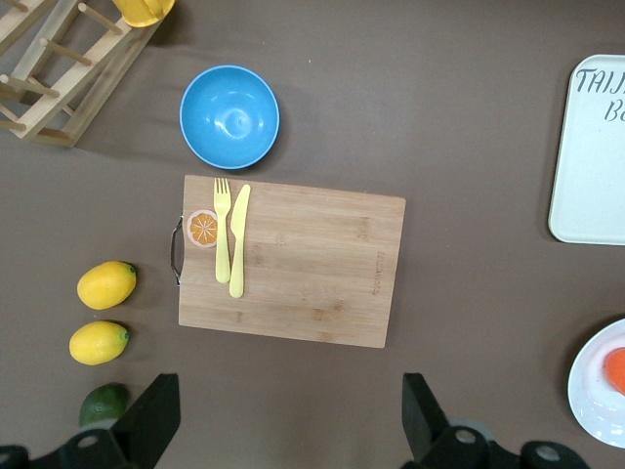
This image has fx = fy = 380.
**Question:** Does the plate @ (598, 405) fall inside the right half of the frame?
A. yes B. no
**Answer:** A. yes

**Question:** Seen through the front of a slide of this image, which side holds the orange @ (202, 220), right or left?
A. left B. right
**Answer:** A. left

**Question:** Moving the orange @ (202, 220) the least distance sideways to touch a side border, which border, left or right, would it touch?
A. right B. left
**Answer:** B. left

